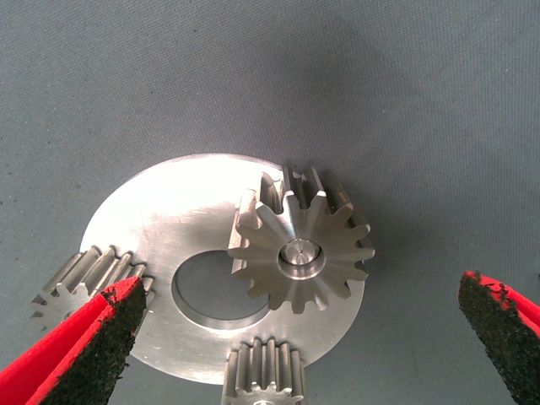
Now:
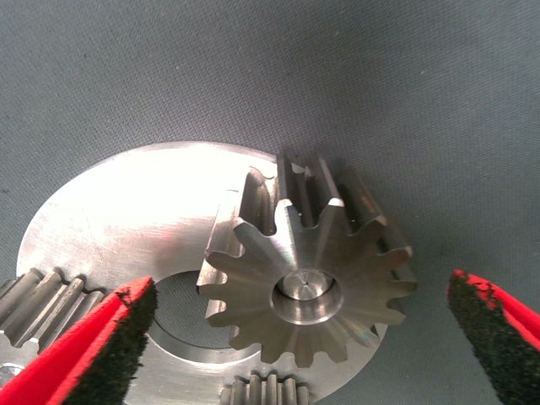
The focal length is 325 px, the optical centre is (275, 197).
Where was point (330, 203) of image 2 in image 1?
[317, 194]
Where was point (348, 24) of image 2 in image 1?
[332, 77]
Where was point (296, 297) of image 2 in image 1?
[294, 262]
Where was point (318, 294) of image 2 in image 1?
[309, 260]
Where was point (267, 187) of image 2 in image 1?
[275, 187]
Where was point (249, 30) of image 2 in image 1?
[266, 80]
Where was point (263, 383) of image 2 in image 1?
[264, 347]
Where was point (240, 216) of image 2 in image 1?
[260, 201]
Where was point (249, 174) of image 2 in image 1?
[262, 177]
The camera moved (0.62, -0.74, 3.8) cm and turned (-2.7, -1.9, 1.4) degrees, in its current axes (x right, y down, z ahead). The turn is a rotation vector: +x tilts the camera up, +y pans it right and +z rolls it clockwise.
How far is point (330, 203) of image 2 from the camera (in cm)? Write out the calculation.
In image 1: (317, 194)
Lens distortion: small
With the camera's turn undone = (317, 194) rotated by (2.7, 1.9, -1.4) degrees = (328, 177)
Parallax in y = 177 - 203 = -26 px
Pixels from centre = 177 - 197 = -20 px
Depth = (focal length * move down - pixels from centre * move ahead) / parallax = (325 * (-0.74) - (-20) * 3.8) / (-26) = (-240.5 - (-76)) / (-26) = -164.5 / (-26) = 6.3 cm
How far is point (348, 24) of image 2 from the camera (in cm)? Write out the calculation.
In image 1: (332, 77)
Lens distortion: small
With the camera's turn undone = (332, 77) rotated by (2.7, 1.9, -1.4) degrees = (341, 57)
Parallax in y = 57 - 24 = 33 px
Pixels from centre = 57 - 197 = -140 px
Depth = (focal length * move down - pixels from centre * move ahead) / parallax = (325 * (-0.74) - (-140) * 3.8) / 33 = (-240.5 - (-532)) / 33 = 291.5 / 33 = 8.8 cm
